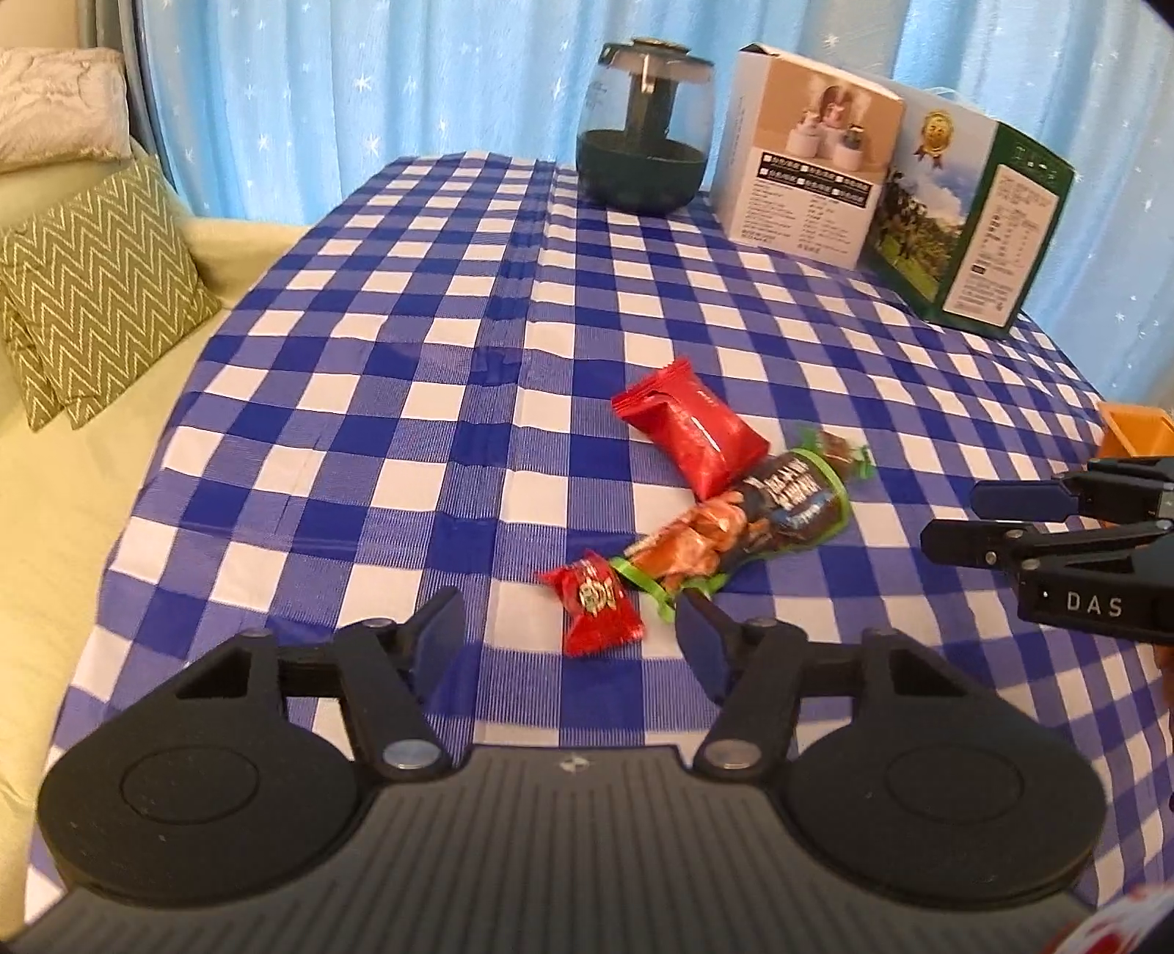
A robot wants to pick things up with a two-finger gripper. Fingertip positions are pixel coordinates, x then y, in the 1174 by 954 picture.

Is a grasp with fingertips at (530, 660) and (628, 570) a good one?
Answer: No

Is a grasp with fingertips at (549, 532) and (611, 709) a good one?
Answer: Yes

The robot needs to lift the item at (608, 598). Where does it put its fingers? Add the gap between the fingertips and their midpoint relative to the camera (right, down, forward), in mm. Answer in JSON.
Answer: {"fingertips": [[588, 531], [591, 709]], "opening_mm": 71, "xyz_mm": [6, 53, 188]}

